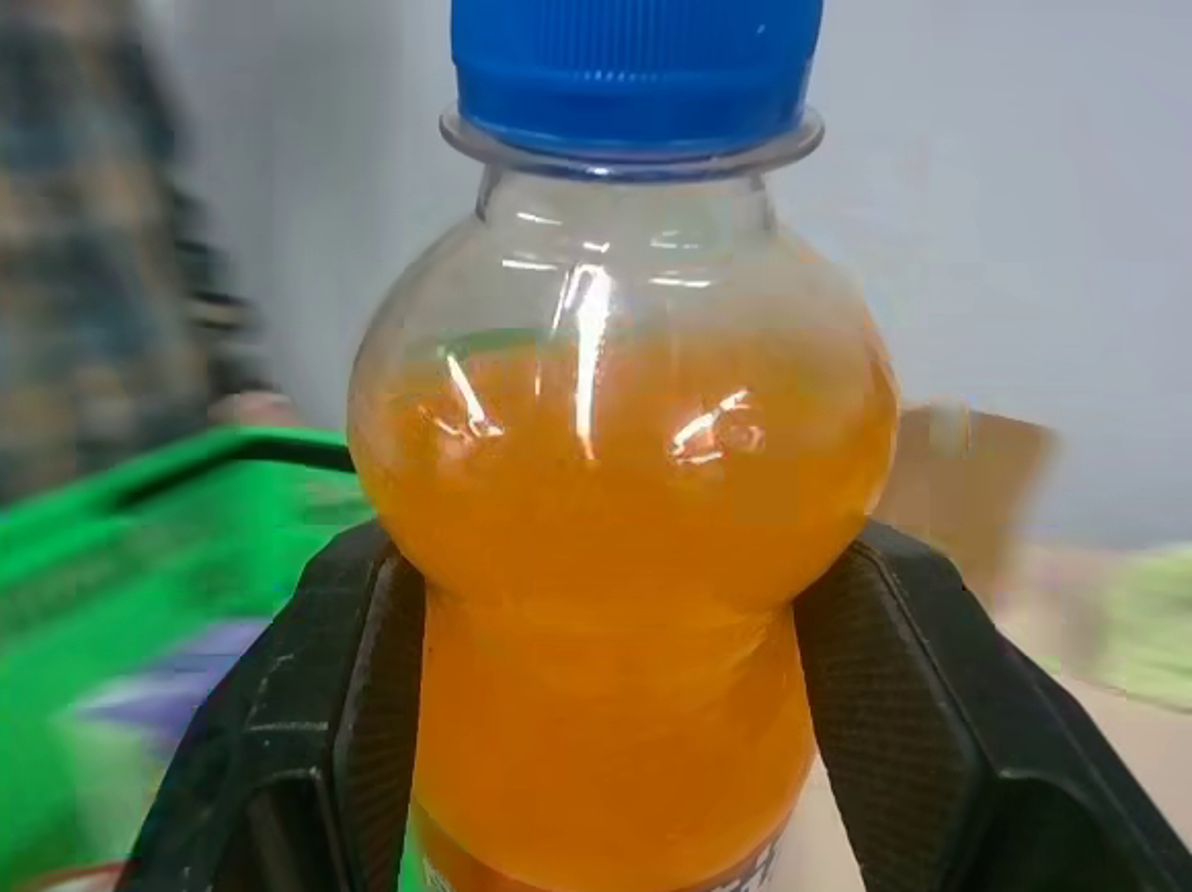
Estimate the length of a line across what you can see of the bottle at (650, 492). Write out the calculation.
Physical span ≈ 4.8 cm
Edges: (368, 492), (879, 492)
Apparent span = 879 - 368 = 511 px
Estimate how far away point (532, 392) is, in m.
0.07
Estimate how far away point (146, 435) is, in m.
0.66
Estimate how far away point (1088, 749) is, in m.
0.06
